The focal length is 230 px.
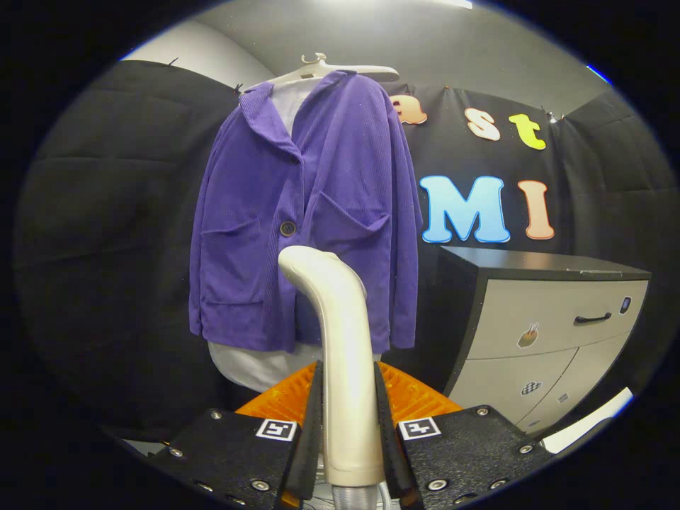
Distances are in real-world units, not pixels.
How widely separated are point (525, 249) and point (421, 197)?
508mm

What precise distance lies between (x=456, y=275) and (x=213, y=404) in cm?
117.6

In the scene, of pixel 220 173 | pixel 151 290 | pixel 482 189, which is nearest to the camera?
pixel 220 173

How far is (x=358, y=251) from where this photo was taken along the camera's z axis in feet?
0.995

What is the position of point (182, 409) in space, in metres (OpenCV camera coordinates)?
(-0.708, 0.762, 0.606)

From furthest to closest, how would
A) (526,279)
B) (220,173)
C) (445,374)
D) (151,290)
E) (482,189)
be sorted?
(482,189) > (151,290) > (220,173) > (445,374) > (526,279)

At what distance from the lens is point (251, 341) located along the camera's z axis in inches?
13.19

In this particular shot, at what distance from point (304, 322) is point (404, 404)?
0.796 ft

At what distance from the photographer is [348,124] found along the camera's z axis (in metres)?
0.312

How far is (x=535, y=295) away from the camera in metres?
0.230

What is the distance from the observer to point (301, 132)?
33.0 centimetres

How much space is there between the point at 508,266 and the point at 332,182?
276 millimetres

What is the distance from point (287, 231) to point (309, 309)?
0.124 meters

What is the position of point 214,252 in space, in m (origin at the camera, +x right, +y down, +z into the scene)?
(-0.212, -0.007, 0.355)

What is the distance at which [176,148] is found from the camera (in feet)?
2.221

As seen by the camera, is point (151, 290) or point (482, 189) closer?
point (151, 290)

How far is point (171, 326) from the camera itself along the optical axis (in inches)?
26.79

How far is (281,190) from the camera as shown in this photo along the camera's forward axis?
0.323 meters

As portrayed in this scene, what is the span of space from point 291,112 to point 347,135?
0.477 feet

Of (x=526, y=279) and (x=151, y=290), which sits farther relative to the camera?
(x=151, y=290)

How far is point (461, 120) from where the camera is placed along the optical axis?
803mm

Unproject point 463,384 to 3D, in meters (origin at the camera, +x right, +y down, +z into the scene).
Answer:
(0.196, 0.234, 0.275)

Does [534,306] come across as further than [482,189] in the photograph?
No
